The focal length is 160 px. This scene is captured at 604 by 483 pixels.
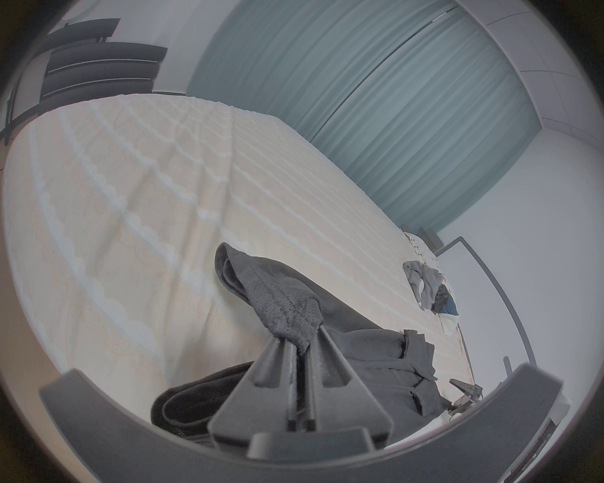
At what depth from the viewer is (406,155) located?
3.964ft

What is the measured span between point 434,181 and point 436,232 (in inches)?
24.51

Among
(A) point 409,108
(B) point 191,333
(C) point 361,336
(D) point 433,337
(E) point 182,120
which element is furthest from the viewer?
(A) point 409,108

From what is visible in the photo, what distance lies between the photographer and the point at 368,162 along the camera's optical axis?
1.34m

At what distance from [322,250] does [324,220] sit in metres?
0.11

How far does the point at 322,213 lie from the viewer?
41.7 centimetres

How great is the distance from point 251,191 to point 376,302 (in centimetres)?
34.1

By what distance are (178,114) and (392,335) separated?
0.68 meters

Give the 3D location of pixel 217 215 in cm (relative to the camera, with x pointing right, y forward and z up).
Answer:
(-11.0, 19.9, 3.4)

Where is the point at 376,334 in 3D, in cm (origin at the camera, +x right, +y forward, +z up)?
(12.2, 23.0, -15.1)

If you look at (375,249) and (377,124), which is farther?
(377,124)

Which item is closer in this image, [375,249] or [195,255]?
[195,255]

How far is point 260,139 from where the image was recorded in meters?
0.49

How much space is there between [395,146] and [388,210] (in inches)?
25.02

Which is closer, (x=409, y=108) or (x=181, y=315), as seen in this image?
(x=181, y=315)

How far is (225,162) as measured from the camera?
277 millimetres

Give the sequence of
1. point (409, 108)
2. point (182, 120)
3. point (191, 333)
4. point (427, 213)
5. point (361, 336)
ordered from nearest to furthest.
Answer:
point (191, 333) < point (361, 336) < point (182, 120) < point (409, 108) < point (427, 213)

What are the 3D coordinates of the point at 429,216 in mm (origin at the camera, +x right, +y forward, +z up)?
(1386, 1474, 272)

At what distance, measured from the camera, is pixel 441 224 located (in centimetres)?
148.0

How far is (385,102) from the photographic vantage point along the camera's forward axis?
100.2 centimetres

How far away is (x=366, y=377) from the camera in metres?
0.18

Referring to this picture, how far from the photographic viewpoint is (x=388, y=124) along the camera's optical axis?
1107mm

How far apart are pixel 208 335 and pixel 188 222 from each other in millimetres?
126
